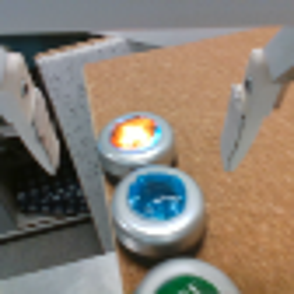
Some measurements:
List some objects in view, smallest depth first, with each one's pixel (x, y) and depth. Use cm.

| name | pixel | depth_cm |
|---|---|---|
| round silver tin | [176, 274] | 22.1 |
| round silver tin | [141, 236] | 24.4 |
| round silver tin | [113, 159] | 30.4 |

